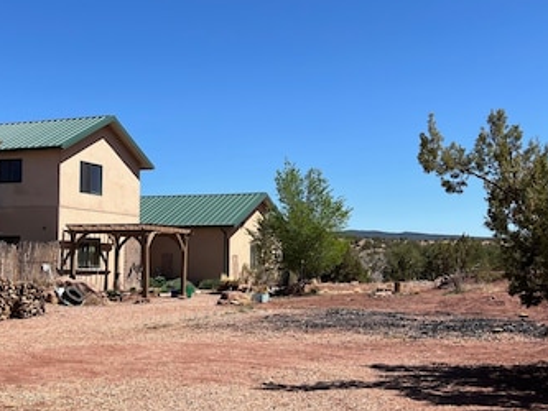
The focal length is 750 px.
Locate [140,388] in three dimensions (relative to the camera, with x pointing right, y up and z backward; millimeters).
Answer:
(-1788, -2466, -9871)

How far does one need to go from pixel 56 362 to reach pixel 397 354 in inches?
247

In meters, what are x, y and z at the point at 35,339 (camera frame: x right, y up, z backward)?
(-5.12, -2.88, -15.61)

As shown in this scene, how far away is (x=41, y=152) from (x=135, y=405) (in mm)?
21362

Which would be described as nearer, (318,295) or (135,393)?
(135,393)

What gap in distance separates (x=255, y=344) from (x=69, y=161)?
52.9ft

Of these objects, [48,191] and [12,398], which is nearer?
[12,398]

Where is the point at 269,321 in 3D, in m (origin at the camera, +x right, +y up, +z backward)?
(-0.15, -3.19, -20.54)

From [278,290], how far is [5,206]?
1262 centimetres

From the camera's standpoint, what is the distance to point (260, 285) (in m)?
36.0

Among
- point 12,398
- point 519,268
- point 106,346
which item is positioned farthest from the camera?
point 106,346

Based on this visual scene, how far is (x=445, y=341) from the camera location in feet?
53.9

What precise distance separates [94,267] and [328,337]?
16.3 metres

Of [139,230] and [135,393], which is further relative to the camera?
[139,230]

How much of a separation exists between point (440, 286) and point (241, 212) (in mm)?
10365

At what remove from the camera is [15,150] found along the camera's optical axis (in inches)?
1113

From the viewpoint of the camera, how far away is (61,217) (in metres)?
28.3

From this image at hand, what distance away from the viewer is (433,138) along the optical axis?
11813 millimetres

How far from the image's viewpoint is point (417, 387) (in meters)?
10.5

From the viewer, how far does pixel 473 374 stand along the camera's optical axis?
12.0 meters

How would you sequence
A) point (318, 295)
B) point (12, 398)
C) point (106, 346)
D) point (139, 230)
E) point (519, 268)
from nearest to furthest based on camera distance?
point (12, 398) → point (519, 268) → point (106, 346) → point (139, 230) → point (318, 295)

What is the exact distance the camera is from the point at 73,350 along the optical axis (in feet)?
45.3

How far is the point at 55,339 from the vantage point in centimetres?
1569
